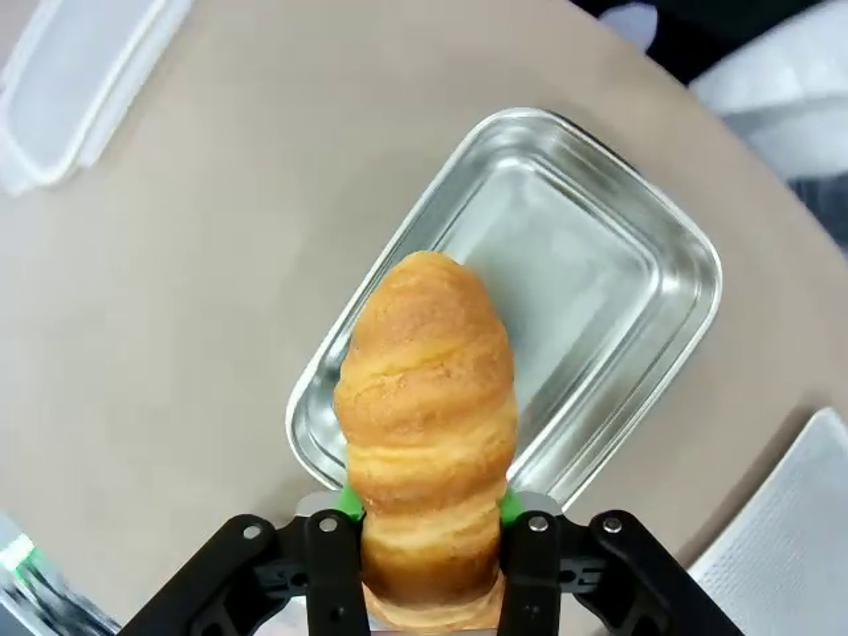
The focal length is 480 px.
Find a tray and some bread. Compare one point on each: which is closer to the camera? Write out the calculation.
Tray: at (602, 278), depth ~ 23.0 cm
Bread: at (425, 394), depth ~ 9.9 cm
Comparison: 9.9 < 23.0
Answer: bread
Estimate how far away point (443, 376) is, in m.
0.100
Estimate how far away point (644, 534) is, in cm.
9.4
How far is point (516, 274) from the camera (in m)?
0.235
